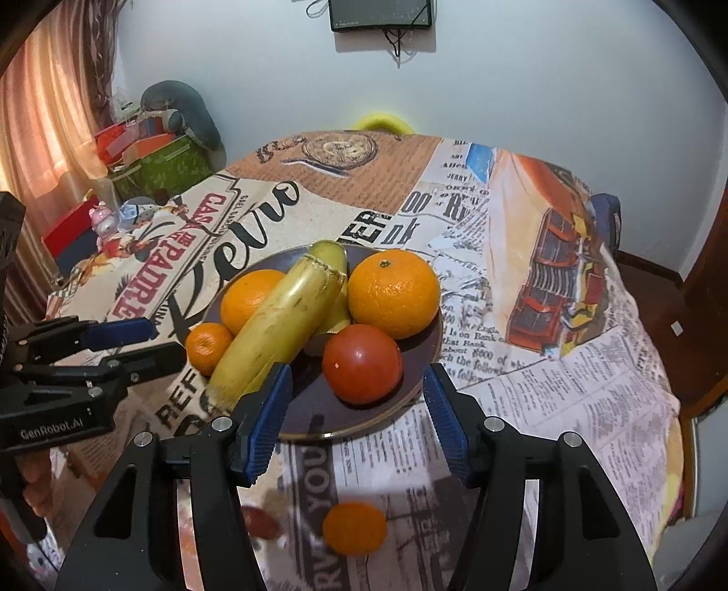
Q: Distance of the spot at pixel (203, 155) from the lens?
A: around 1269 millimetres
Q: Give the pixel coordinates of a small orange.
A: (354, 528)
Q: Range to the spot at pixel (274, 252)?
A: around 304 millimetres
Q: Guess how far the plate @ (364, 423) is from the lens.
A: around 150 millimetres
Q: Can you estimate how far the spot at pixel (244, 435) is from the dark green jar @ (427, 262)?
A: not in the image
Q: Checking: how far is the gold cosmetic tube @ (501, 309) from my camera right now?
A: gold cosmetic tube not found
